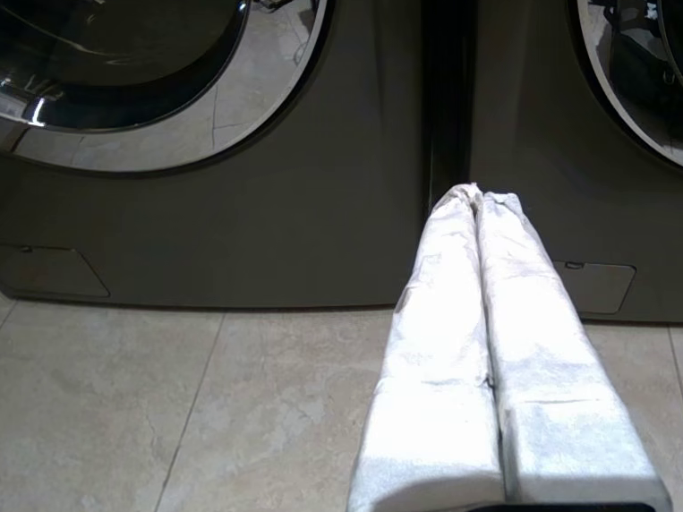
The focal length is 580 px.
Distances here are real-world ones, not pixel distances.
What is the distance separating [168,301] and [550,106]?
2.137 ft

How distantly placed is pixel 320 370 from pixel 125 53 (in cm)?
49.0

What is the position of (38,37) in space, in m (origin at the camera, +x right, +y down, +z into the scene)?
(-0.293, -0.214, 0.607)

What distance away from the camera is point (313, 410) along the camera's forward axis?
83.1 cm

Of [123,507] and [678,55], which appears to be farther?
[123,507]

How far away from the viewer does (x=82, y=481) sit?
0.825 meters

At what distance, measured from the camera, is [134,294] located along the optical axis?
3.087 feet

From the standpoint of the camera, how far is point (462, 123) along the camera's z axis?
0.654m

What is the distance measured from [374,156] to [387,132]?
3.7 cm

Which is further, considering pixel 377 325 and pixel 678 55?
pixel 377 325

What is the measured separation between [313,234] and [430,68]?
27.6 cm

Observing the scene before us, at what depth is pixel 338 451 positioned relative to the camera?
2.580 feet

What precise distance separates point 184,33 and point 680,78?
468 mm

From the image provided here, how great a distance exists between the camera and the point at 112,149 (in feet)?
2.210

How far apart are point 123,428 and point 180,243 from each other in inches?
10.93

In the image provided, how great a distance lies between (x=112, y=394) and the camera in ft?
2.962

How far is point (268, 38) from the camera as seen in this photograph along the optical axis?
0.551 m

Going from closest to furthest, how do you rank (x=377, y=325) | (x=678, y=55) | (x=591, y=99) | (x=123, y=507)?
(x=678, y=55) → (x=591, y=99) → (x=123, y=507) → (x=377, y=325)

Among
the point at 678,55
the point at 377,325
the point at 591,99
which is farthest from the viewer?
the point at 377,325

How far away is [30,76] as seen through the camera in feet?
2.108

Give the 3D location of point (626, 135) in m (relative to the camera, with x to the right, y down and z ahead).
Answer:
(0.289, -0.124, 0.560)

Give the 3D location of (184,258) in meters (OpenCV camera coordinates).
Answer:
(-0.216, 0.002, 0.849)

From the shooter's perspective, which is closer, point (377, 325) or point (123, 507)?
point (123, 507)
